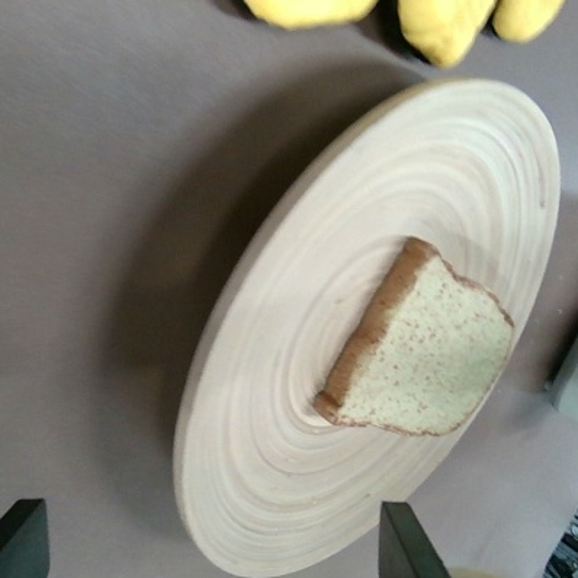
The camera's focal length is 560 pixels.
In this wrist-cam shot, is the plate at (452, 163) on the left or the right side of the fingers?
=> I'm going with right.
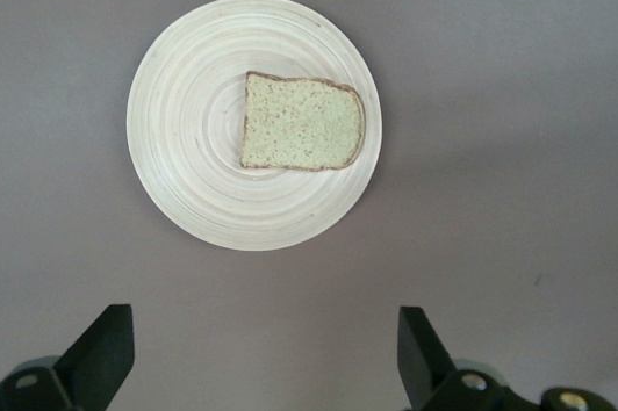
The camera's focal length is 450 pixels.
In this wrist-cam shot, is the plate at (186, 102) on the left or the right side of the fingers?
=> I'm going with left.
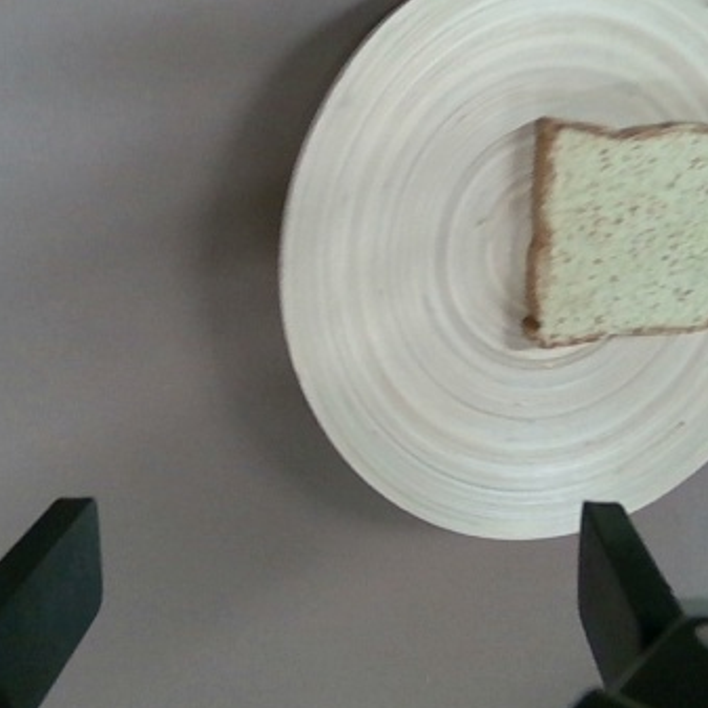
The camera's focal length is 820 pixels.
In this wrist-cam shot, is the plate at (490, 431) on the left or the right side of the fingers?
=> I'm going with right.
